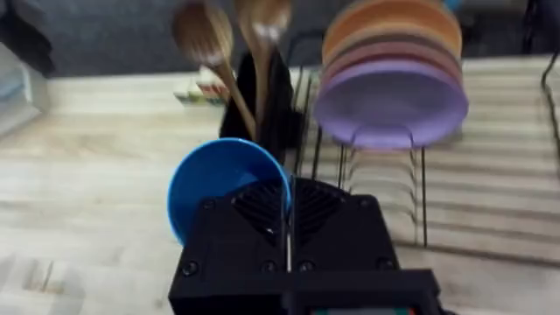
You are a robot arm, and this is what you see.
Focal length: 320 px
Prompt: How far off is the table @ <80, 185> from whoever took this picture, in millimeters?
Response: 557mm.

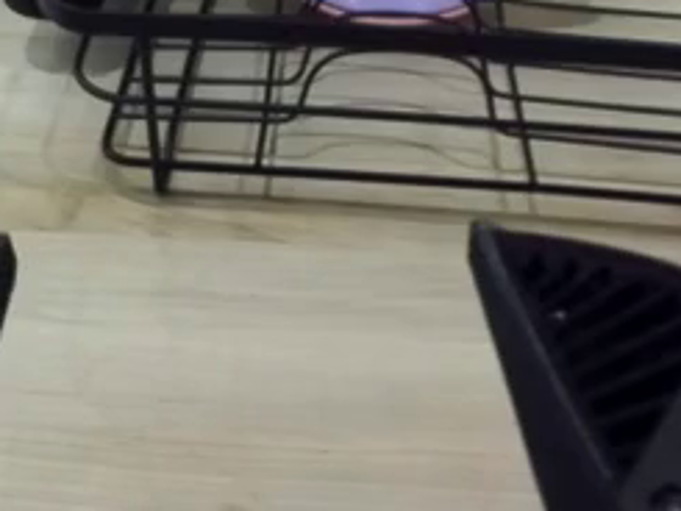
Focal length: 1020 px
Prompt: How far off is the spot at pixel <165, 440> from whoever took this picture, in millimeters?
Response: 336mm.

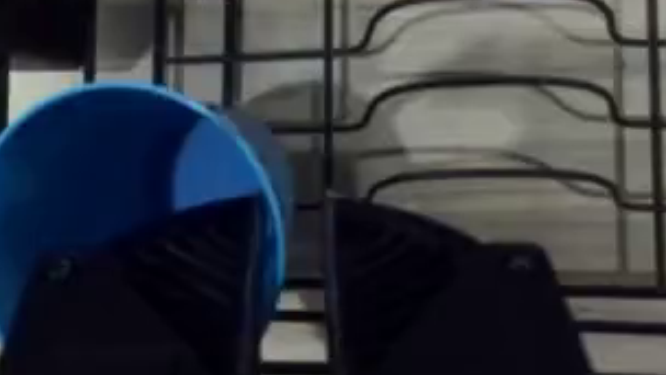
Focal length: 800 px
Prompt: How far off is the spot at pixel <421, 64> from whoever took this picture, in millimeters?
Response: 298mm.

